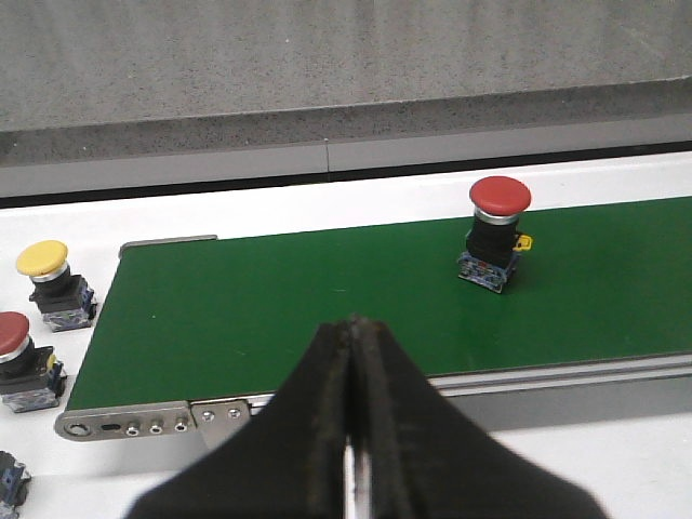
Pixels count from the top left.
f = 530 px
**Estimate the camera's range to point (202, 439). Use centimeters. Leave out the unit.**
37.5

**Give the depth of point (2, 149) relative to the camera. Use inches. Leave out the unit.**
21.5

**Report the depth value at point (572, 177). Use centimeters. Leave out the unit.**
58.7

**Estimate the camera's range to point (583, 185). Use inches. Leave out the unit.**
22.7

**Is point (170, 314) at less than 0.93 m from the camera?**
yes

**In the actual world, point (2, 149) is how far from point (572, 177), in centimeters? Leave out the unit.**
60.2

